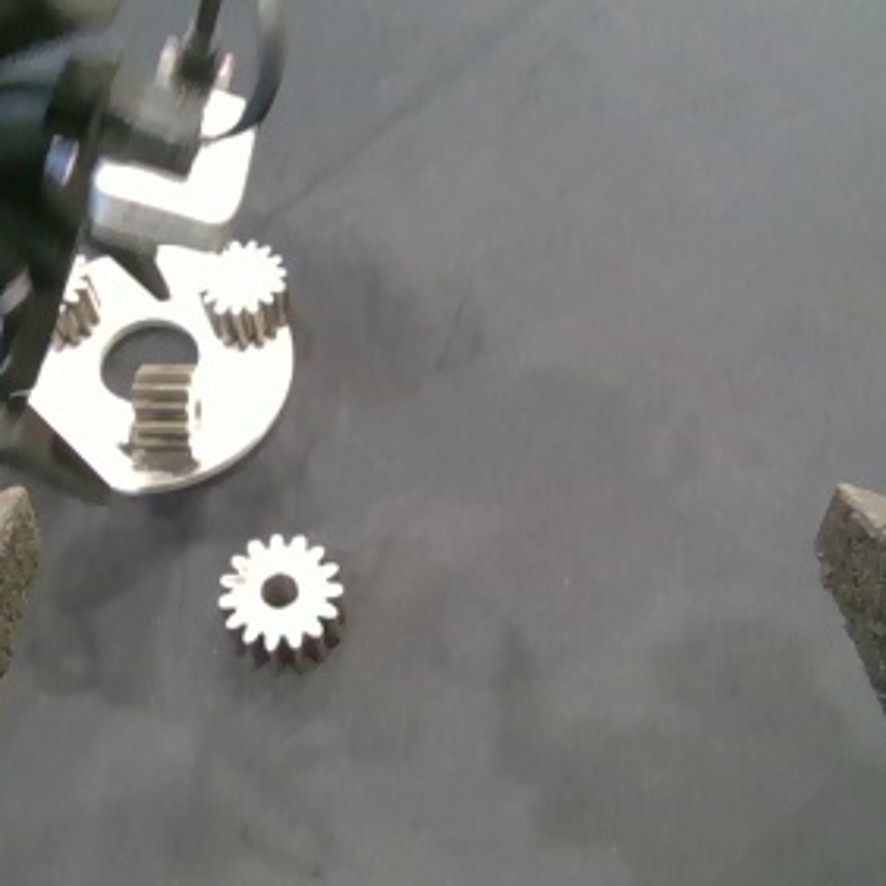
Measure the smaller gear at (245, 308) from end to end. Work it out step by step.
Physical size ≈ 4.7 cm
Edge pixels: (245, 243), (245, 347)
Size in the image = 347 - 243 = 104 px
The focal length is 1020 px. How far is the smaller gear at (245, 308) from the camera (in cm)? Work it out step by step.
Distance from the camera = focal length * physical size / size in the image = 1020 * 4.7 / 104 = 46.1 cm
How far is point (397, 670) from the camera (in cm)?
42.8
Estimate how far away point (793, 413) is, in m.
0.462
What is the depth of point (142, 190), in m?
0.329
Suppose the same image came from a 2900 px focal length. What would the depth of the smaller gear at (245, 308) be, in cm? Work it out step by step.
Distance from the camera = focal length * physical size / size in the image = 2900 * 4.7 / 104 = 131.1 cm
